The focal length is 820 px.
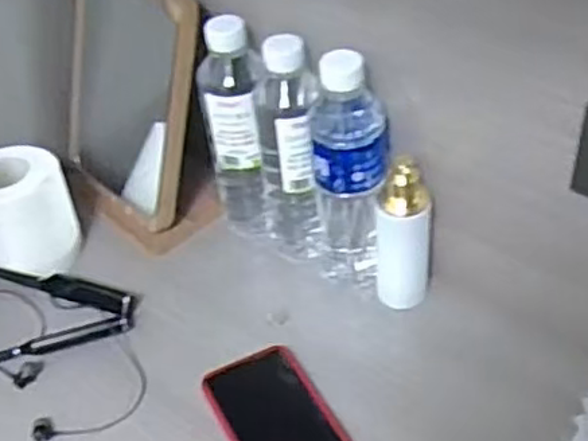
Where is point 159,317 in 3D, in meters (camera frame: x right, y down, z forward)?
(-0.118, 0.086, 0.722)

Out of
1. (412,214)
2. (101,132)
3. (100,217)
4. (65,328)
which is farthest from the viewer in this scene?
(101,132)

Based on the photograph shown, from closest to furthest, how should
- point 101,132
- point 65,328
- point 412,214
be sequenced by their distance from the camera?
point 412,214 → point 65,328 → point 101,132

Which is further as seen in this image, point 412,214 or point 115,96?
point 115,96

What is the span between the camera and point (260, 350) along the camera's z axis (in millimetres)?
687

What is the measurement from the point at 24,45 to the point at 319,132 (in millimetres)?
309

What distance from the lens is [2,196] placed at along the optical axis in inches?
27.98

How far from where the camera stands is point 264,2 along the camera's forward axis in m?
0.69

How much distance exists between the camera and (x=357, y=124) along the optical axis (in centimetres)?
62.6

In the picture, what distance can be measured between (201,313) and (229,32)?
243 mm

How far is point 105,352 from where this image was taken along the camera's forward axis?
703 mm

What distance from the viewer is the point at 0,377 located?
0.69 m

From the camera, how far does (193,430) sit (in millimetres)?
639

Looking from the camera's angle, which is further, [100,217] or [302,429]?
[100,217]

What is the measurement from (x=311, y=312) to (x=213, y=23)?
0.26 metres

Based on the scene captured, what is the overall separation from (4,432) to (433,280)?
1.234ft

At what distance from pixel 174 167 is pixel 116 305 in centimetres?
13.4

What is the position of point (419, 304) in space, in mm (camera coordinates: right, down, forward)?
(110, 74, 712)

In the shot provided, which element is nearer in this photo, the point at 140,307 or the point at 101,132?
the point at 140,307

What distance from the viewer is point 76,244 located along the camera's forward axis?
0.78 meters

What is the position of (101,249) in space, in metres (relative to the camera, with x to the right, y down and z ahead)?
(-0.184, 0.028, 0.788)

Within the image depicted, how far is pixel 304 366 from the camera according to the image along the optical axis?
2.236 feet
